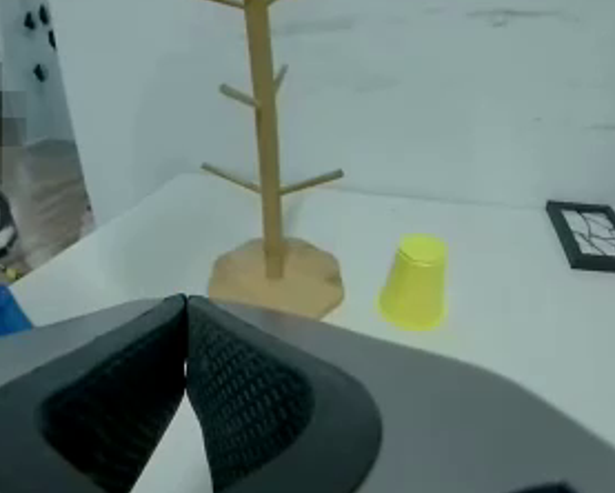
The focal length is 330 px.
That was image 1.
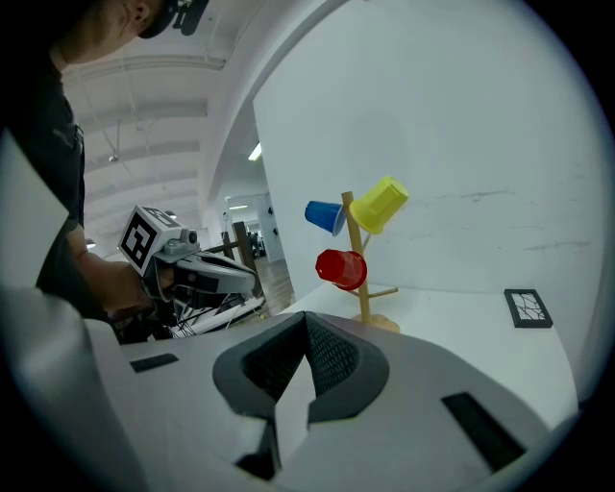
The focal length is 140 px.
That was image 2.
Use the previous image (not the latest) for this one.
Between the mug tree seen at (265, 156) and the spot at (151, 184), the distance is 0.557 m.
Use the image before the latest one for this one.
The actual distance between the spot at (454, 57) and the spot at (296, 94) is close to 0.258 m.
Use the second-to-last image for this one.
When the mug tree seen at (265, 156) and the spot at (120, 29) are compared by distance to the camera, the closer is the mug tree seen at (265, 156).
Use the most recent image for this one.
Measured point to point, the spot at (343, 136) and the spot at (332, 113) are 0.127 m apart.
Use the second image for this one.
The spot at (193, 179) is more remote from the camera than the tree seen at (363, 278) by 3.306 m.
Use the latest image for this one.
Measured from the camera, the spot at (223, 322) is 1.723 m away.
